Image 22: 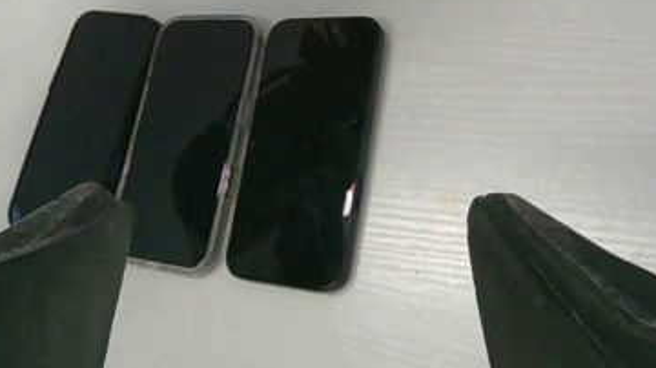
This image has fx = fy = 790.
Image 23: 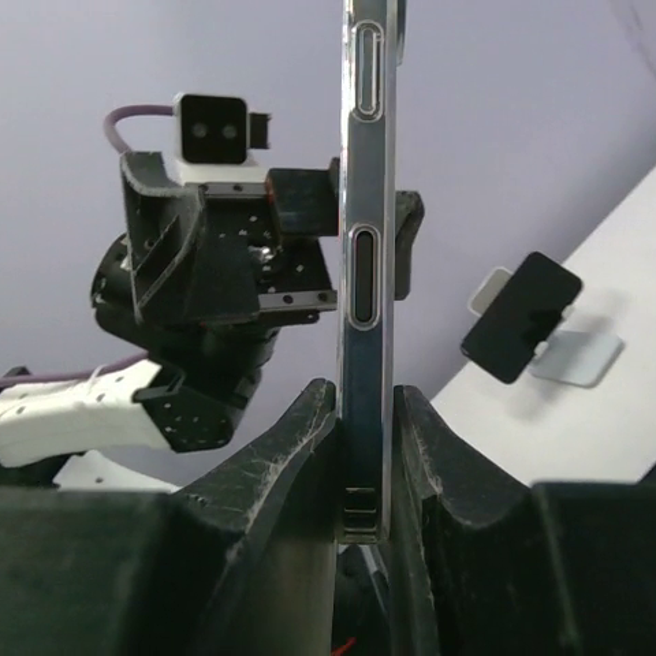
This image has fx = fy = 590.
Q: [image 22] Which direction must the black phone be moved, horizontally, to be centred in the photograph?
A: right
